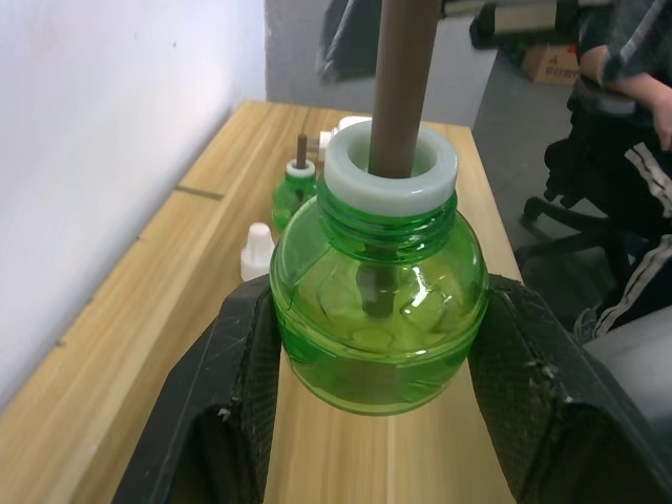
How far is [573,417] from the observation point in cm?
5.7

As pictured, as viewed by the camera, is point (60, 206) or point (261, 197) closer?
point (60, 206)

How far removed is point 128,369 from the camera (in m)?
0.236

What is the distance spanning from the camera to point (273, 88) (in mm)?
678

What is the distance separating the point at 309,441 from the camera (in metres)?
0.208

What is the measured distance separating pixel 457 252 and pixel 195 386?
0.048 m

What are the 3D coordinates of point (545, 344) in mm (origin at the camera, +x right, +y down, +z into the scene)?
(33, 15, 65)

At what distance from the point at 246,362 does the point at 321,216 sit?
0.027 meters

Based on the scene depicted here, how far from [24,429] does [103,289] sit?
0.092 metres

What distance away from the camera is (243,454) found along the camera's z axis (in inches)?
2.40

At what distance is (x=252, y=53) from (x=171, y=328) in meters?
0.437

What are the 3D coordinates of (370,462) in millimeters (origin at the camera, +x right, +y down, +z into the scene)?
(18, 105, 201)

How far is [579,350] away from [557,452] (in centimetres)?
1.6

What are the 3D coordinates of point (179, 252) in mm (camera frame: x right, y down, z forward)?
(-115, 4, 309)

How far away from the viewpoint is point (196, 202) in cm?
35.6

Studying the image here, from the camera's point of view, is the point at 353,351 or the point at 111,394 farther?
the point at 111,394

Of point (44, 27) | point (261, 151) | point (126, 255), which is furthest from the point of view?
point (261, 151)

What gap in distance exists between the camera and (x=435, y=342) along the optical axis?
73mm

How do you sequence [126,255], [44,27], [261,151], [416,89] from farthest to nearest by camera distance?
[261,151] > [126,255] > [44,27] > [416,89]

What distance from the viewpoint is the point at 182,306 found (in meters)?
0.271

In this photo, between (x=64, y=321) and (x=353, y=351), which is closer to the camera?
(x=353, y=351)

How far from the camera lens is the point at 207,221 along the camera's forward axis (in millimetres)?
339

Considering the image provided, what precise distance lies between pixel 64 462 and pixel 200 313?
10.2 cm
